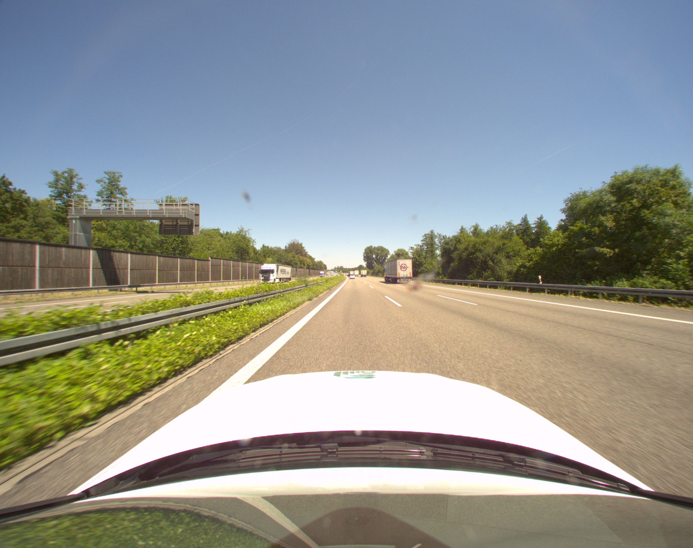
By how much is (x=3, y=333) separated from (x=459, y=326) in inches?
342

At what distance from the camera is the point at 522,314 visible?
933 cm

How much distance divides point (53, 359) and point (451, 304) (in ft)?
43.1

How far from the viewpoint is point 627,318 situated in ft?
27.3

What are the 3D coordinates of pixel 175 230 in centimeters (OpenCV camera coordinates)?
(-1704, -398, 2507)

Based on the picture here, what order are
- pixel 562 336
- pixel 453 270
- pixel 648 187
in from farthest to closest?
pixel 453 270
pixel 648 187
pixel 562 336

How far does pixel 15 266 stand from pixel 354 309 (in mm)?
25474

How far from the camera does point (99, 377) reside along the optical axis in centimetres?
318

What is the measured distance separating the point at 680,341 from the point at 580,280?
15.0 meters

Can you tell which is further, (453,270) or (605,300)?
(453,270)

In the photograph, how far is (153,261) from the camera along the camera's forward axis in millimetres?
31554

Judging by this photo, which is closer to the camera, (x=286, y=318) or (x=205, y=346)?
(x=205, y=346)

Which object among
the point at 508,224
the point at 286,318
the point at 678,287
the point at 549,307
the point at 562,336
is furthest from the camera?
the point at 508,224

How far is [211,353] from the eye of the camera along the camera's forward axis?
502 cm

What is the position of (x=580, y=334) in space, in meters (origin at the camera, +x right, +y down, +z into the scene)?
(5.54, 1.48, 6.26)

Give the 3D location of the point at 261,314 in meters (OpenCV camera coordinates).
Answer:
(-3.15, 1.44, 9.05)

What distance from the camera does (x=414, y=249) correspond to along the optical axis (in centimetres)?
6835

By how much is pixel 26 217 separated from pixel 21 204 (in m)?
1.69

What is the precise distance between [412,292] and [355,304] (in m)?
9.40

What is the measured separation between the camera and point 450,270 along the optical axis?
42.5 metres

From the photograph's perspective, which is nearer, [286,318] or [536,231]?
[286,318]

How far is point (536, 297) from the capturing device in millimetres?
16013

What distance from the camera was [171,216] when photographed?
2341 centimetres
